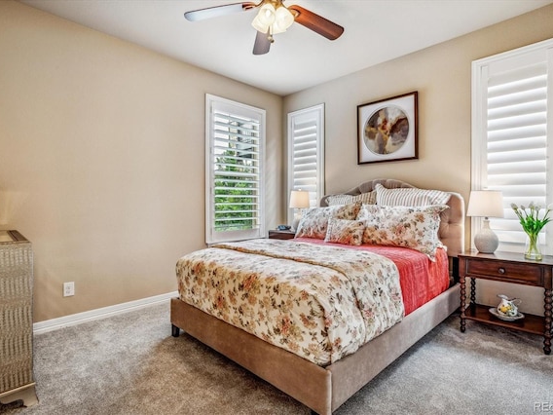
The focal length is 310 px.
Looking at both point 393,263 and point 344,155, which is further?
point 344,155

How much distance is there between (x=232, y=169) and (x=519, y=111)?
10.3ft

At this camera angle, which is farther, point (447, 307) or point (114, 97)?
point (114, 97)

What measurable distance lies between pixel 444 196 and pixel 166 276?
312 cm

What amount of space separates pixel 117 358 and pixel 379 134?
3.44 metres

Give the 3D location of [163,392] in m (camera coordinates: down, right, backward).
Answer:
(1.09, -0.67, -1.86)

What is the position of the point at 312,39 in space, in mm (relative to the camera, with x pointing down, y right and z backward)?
(-1721, 366, -3180)

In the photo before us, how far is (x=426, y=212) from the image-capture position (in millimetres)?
2688

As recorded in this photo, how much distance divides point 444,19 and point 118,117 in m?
3.28

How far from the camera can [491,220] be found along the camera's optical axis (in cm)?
290

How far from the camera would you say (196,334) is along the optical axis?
7.59ft

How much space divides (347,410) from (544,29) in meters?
3.39

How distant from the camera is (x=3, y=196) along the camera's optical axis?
2594 mm

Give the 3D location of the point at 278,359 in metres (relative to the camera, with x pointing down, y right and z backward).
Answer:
(0.81, 0.01, -1.66)

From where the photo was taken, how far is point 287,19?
2184 millimetres

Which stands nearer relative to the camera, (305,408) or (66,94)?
(305,408)

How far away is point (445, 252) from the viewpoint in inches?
111

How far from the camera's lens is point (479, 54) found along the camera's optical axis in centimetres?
298

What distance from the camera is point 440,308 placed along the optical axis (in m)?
2.51

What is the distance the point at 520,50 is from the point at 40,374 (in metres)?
4.51

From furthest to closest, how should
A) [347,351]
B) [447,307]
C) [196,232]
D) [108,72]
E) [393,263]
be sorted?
[196,232] → [108,72] → [447,307] → [393,263] → [347,351]

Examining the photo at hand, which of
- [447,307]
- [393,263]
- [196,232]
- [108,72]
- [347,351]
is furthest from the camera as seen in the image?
[196,232]

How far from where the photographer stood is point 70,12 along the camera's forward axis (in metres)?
2.77
